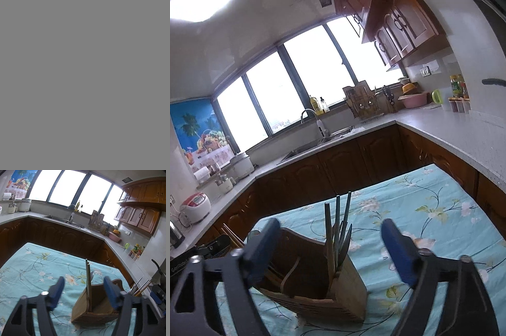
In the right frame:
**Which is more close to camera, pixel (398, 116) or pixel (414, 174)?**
pixel (414, 174)

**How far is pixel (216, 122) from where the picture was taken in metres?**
1.84m

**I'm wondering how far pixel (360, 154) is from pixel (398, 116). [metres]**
0.48m

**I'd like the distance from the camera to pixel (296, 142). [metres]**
2.06m

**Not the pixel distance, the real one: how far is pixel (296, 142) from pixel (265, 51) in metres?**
1.51m

